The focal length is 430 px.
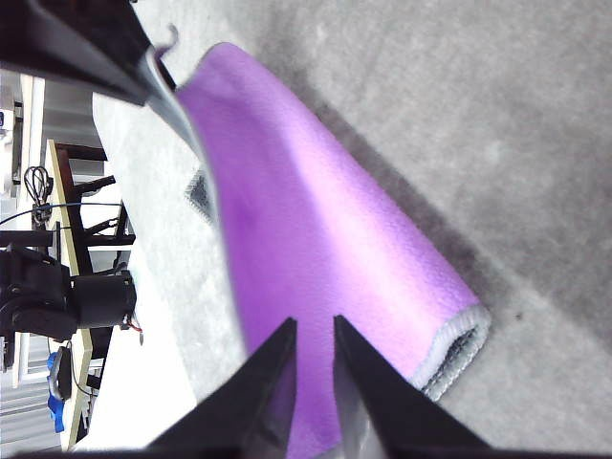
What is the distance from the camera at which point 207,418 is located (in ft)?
0.242

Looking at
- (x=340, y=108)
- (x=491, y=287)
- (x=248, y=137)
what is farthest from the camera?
(x=248, y=137)

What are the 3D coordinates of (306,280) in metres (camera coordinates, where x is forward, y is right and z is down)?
(0.203, -0.004, 0.025)

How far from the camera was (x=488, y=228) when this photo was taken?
0.498 ft

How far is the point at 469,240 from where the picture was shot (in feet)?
0.518

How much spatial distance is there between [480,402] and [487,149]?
3.52 inches

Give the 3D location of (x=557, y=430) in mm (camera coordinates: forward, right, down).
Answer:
(133, 75, 62)

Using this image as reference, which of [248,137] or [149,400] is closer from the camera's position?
[248,137]

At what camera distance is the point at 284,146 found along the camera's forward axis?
0.720 ft

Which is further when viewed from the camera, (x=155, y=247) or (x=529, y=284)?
(x=155, y=247)

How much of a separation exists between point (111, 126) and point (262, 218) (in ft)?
1.594

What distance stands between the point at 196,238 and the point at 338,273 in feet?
0.685

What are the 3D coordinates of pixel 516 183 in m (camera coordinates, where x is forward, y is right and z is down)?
(0.144, 0.067, -0.015)

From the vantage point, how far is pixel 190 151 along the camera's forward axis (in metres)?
0.376

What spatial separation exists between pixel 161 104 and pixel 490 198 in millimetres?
166

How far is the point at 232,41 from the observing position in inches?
12.30

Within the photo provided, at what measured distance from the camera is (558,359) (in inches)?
5.25

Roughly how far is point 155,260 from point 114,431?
0.313m

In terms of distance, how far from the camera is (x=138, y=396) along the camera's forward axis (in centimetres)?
50.4

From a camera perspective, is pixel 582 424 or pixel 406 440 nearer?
pixel 406 440

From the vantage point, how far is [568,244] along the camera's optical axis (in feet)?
0.430

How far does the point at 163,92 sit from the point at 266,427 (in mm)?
186

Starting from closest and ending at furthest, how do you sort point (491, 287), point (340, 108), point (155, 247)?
1. point (491, 287)
2. point (340, 108)
3. point (155, 247)
